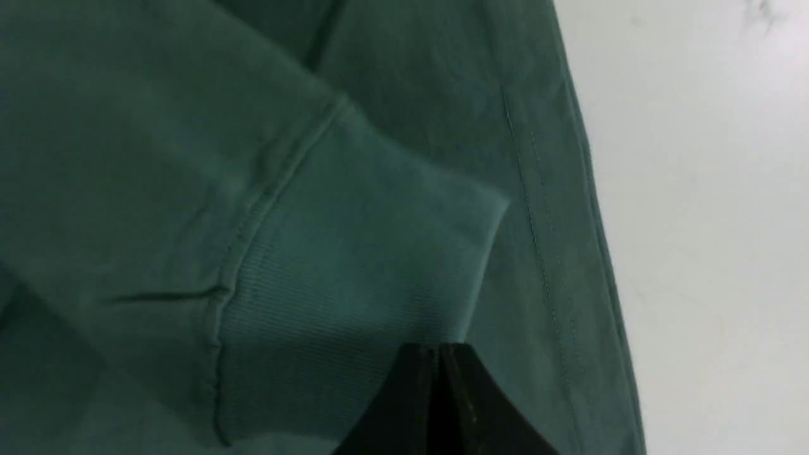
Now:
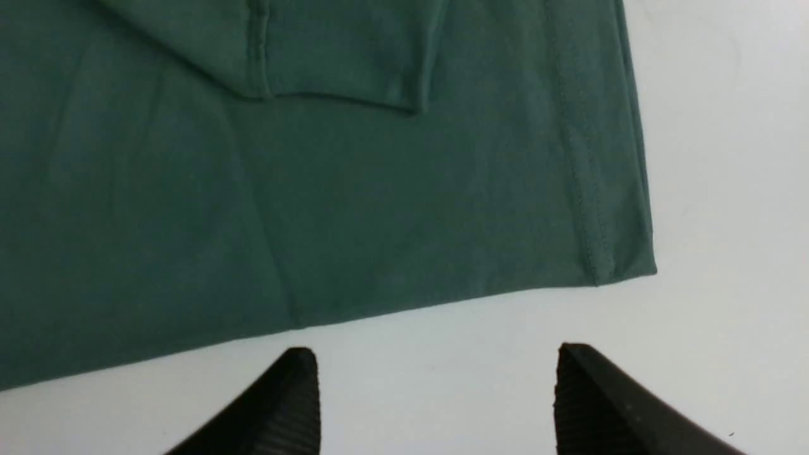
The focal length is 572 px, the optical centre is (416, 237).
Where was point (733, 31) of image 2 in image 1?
[717, 310]
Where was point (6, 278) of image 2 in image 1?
out of view
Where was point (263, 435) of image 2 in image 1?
on the gripper
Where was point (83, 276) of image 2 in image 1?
out of view
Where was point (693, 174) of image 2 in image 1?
[684, 425]
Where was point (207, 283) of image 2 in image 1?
out of view
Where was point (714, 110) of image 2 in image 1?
[701, 373]
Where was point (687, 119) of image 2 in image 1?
[677, 380]
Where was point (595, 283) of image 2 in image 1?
out of view
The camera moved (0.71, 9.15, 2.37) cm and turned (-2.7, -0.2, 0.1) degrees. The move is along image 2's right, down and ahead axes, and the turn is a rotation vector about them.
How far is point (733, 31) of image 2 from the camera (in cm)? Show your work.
In image 1: (717, 310)
Lens distortion: small
Corrected for the turn = (717, 310) rotated by (2.7, 0.2, -0.1) degrees = (718, 282)
Disparity in y = 282 - 31 = 251 px
Pixels from centre = 282 - 237 = 45 px
Depth = (focal length × move down - pixels from centre × move ahead) / disparity = (572 × 9.15 - 45 × 2.37) / 251 = (5233.8 - 106.65) / 251 = 5127.15 / 251 = 20.4 cm
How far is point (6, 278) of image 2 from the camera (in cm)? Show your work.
In image 1: out of view, so can't triangulate
Depth by eye ≈ 24.5 cm
